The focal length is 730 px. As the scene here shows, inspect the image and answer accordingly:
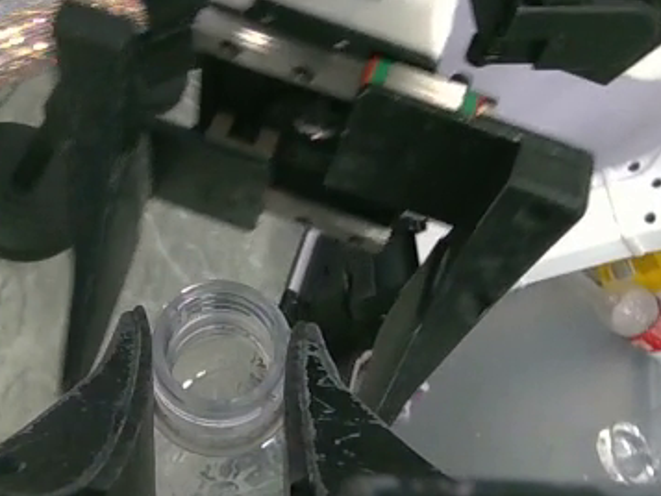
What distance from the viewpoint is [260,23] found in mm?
184

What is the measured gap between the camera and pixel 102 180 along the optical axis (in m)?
0.195

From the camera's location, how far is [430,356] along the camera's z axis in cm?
21.1

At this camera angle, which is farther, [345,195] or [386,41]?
[345,195]

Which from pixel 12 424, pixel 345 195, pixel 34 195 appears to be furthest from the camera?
pixel 34 195

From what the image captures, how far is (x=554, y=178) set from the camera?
0.175 metres

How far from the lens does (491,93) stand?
2.517 ft

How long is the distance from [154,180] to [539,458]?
0.614 m

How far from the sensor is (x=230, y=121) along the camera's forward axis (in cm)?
21.6

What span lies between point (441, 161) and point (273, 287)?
447mm

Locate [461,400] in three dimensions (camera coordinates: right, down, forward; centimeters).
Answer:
(12.5, 14.6, 70.8)

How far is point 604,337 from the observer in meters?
0.900

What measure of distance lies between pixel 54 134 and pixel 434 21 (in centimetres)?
33.6

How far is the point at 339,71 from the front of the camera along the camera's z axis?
0.185m

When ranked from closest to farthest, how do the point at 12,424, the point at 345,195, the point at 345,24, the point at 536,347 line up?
the point at 345,24 < the point at 345,195 < the point at 12,424 < the point at 536,347

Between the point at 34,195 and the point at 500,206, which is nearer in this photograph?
the point at 500,206

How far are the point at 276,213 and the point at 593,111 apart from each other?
1.957 ft

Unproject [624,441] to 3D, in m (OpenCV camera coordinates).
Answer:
(0.320, 0.212, 0.819)

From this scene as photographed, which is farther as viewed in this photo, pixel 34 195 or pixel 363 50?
pixel 34 195

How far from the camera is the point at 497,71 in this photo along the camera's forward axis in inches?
29.46

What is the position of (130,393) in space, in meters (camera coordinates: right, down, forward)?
(-0.027, 0.020, 0.097)

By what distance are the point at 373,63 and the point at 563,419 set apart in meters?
0.692

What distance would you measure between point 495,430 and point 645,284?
317mm
